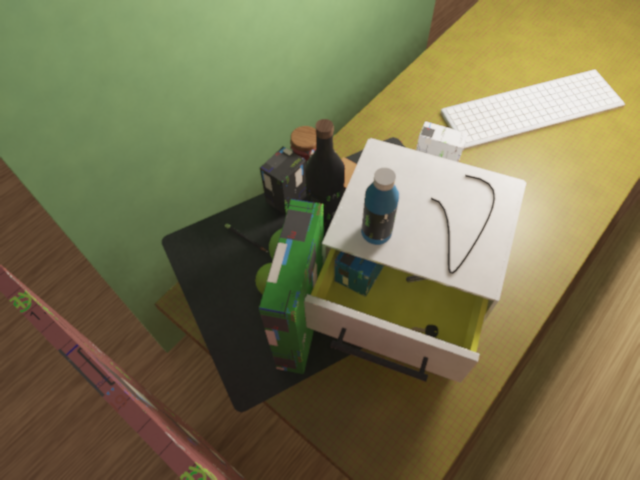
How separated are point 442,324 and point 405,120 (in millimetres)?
597

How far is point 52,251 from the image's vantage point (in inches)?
82.55

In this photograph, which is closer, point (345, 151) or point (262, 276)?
point (262, 276)

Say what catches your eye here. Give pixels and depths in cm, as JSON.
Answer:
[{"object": "box", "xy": [283, 179], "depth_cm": 103.0}]

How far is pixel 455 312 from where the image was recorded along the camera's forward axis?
34.39 inches

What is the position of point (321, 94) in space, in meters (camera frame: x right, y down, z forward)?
(0.005, -0.481, 1.701)

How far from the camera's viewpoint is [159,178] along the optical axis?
4.255 feet

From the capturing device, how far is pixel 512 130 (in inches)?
48.31

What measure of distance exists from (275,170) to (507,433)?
0.864 metres

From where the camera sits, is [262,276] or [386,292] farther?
[262,276]

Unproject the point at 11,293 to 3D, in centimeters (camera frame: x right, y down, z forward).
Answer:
(-38.4, 6.7, 64.1)

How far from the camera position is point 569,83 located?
1303 mm

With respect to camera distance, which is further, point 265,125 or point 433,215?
point 265,125

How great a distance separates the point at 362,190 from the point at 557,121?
25.93 inches

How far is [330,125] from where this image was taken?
33.93 inches

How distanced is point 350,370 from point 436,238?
30.9 centimetres

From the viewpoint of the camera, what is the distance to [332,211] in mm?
1021

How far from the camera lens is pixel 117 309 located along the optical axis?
6.434 ft
